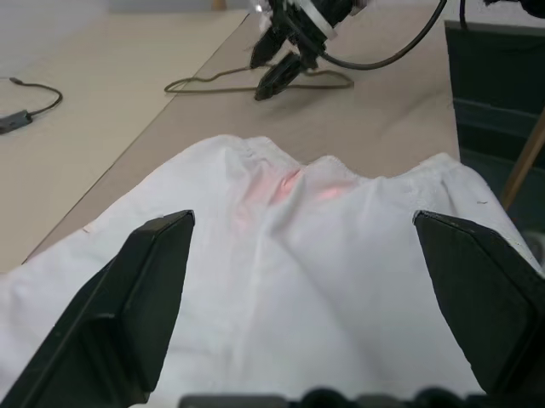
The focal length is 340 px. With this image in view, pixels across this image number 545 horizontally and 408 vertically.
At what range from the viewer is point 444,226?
87 mm

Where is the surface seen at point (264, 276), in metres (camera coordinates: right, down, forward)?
(-0.004, 0.048, 0.224)

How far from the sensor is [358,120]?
0.389 m

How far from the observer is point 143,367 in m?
0.067

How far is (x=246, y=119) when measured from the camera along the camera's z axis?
0.419 metres

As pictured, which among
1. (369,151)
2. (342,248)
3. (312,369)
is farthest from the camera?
(369,151)

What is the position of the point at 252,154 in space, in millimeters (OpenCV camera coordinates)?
(-19, -52, 343)

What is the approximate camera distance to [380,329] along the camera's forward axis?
0.702 ft

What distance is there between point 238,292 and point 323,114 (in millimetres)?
254

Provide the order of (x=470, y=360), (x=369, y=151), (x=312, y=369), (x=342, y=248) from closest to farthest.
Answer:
1. (x=470, y=360)
2. (x=312, y=369)
3. (x=342, y=248)
4. (x=369, y=151)

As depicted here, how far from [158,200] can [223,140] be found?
0.091 metres

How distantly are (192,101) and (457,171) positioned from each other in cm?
34.7

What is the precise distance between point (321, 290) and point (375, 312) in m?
0.038

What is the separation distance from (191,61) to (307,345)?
515 mm

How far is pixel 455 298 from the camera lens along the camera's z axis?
0.271 ft

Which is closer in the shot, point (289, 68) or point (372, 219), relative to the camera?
point (372, 219)

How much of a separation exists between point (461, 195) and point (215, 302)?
0.706 ft

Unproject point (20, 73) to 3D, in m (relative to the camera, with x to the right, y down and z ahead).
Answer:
(-0.474, -0.250, 0.626)

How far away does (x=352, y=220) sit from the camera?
26.7 cm

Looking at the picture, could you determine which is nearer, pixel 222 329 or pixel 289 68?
pixel 222 329

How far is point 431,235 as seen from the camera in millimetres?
94

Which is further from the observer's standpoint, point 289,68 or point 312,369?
point 289,68

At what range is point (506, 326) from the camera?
6.5 centimetres
